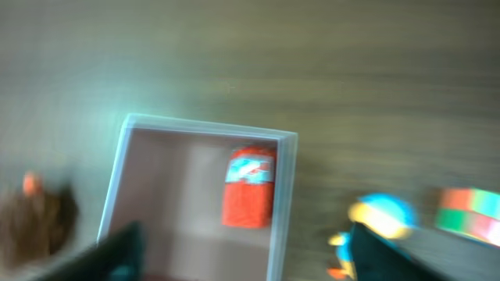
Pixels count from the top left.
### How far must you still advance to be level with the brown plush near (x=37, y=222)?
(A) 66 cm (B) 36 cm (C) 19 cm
C

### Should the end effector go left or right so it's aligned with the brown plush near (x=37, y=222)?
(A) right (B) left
B

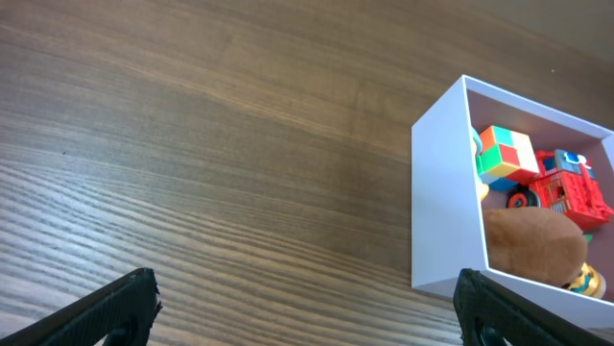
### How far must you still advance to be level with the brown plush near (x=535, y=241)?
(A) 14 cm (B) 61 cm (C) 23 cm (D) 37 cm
A

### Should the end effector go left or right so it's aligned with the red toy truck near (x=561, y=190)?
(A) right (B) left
A

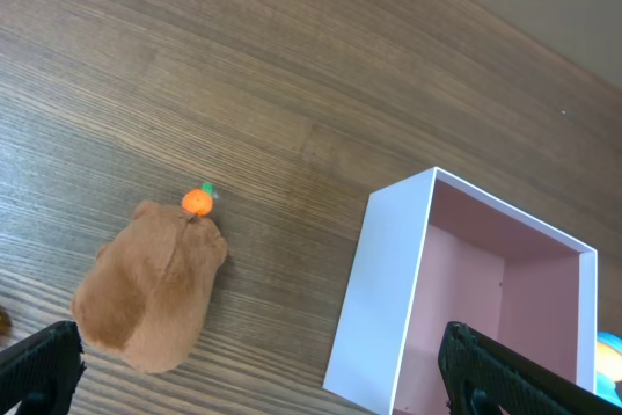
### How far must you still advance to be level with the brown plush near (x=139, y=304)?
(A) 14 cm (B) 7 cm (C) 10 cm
C

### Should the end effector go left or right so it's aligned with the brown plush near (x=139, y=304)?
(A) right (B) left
B

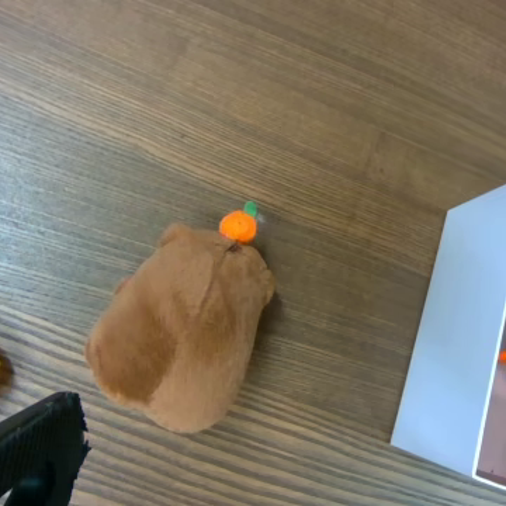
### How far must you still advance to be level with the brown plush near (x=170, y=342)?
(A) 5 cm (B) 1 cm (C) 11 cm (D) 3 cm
C

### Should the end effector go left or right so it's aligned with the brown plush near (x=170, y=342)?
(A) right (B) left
B

